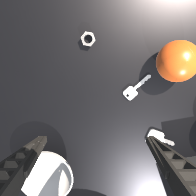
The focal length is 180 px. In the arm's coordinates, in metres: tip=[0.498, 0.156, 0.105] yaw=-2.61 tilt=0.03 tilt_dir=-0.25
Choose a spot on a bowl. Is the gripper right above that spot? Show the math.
Bowl: pixel (49, 176)
Where the gripper would land: (99, 88)
Offset right in the picture: about -0.089 m
Offset up in the picture: about -0.163 m
Picture right, in the arm's axes = (cos(yaw), sin(yaw)) = (cos(-2.61), sin(-2.61)) = (-0.862, -0.507)
Picture up, in the arm's axes = (-sin(yaw), cos(yaw)) = (0.507, -0.862)
Move = offset right * picture right + offset up * picture up = -0.089 * (-0.862, -0.507) + (-0.163) * (0.507, -0.862) = (-0.006, 0.186) m
Goal = tip + move = (0.498, 0.156) + (-0.006, 0.186) = (0.492, 0.342) m
Length of the move = sqrt((-0.006)^2 + 0.186^2) = 0.186 m
Lined up (within 0.02 m)? 0.186 >= 0.02, so no
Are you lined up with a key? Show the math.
Key: pixel (133, 89)
Where the gripper would land: (99, 88)
Offset right in the picture: about 0.054 m
Offset up in the picture: about -0.001 m
Picture right, in the arm's axes = (cos(yaw), sin(yaw)) = (cos(-2.61), sin(-2.61)) = (-0.862, -0.507)
Picture up, in the arm's axes = (-sin(yaw), cos(yaw)) = (0.507, -0.862)
Move = offset right * picture right + offset up * picture up = 0.054 * (-0.862, -0.507) + (-0.001) * (0.507, -0.862) = (-0.047, -0.027) m
Goal = tip + move = (0.498, 0.156) + (-0.047, -0.027) = (0.451, 0.129) m
Length of the move = sqrt((-0.047)^2 + (-0.027)^2) = 0.054 m
Lined up (within 0.02 m)? 0.054 >= 0.02, so no
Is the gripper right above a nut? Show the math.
Nut: pixel (86, 34)
Where the gripper would land: (99, 88)
Offset right in the picture: about -0.020 m
Offset up in the picture: about 0.081 m
Picture right, in the arm's axes = (cos(yaw), sin(yaw)) = (cos(-2.61), sin(-2.61)) = (-0.862, -0.507)
Picture up, in the arm's axes = (-sin(yaw), cos(yaw)) = (0.507, -0.862)
Move = offset right * picture right + offset up * picture up = -0.020 * (-0.862, -0.507) + 0.081 * (0.507, -0.862) = (0.058, -0.060) m
Goal = tip + move = (0.498, 0.156) + (0.058, -0.060) = (0.556, 0.096) m
Length of the move = sqrt(0.058^2 + (-0.060)^2) = 0.083 m
Lined up (within 0.02 m)? 0.083 >= 0.02, so no
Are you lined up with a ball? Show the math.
Ball: pixel (178, 60)
Where the gripper would land: (99, 88)
Offset right in the picture: about 0.097 m
Offset up in the picture: about 0.046 m
Picture right, in the arm's axes = (cos(yaw), sin(yaw)) = (cos(-2.61), sin(-2.61)) = (-0.862, -0.507)
Picture up, in the arm's axes = (-sin(yaw), cos(yaw)) = (0.507, -0.862)
Move = offset right * picture right + offset up * picture up = 0.097 * (-0.862, -0.507) + 0.046 * (0.507, -0.862) = (-0.060, -0.089) m
Goal = tip + move = (0.498, 0.156) + (-0.060, -0.089) = (0.438, 0.067) m
Length of the move = sqrt((-0.060)^2 + (-0.089)^2) = 0.107 m
Lined up (within 0.02 m)? 0.107 >= 0.02, so no
